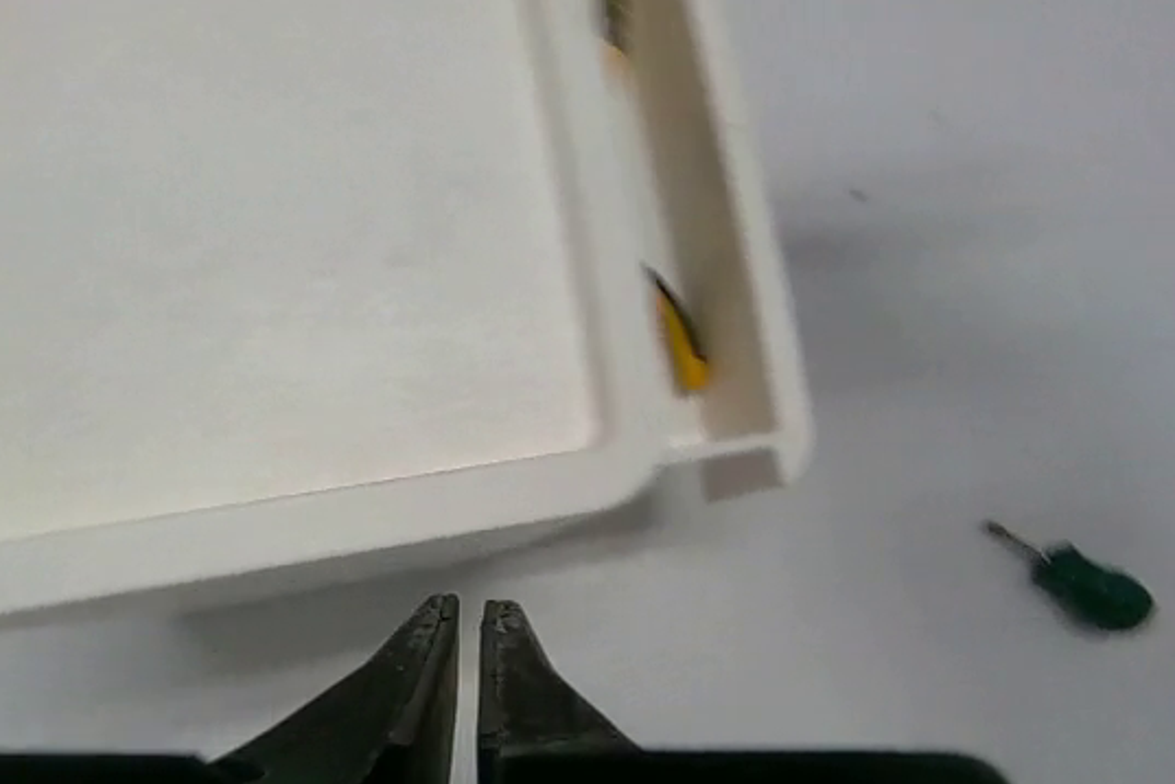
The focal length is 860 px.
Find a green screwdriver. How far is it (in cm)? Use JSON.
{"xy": [1101, 598], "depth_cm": 46.5}
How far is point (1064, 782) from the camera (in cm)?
48.2
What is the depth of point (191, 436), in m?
0.202
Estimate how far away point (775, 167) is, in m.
0.490
